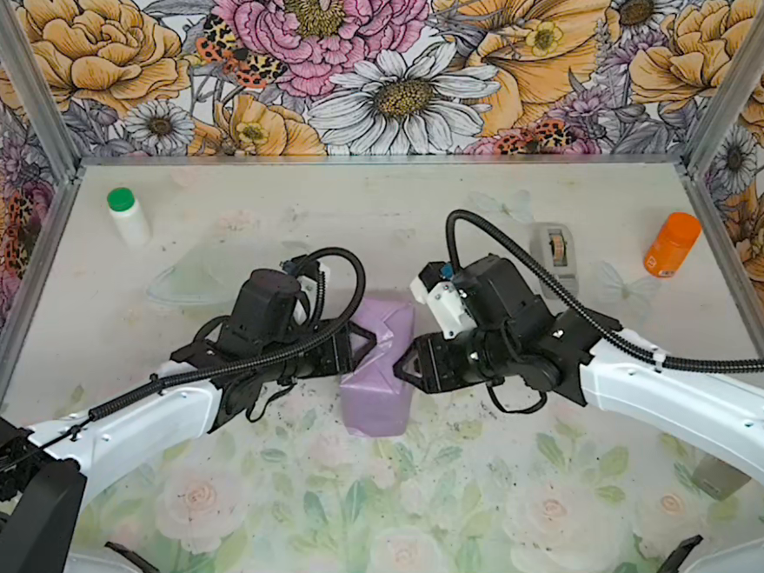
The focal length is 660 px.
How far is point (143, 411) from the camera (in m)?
0.546
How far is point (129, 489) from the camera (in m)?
0.862
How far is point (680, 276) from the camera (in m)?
1.070
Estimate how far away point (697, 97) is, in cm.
119.2
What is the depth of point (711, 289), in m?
1.078
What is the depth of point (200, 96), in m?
1.183
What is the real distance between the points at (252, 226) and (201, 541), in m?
0.508
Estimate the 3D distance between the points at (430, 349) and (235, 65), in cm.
63.9
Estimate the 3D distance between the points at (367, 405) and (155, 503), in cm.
30.2
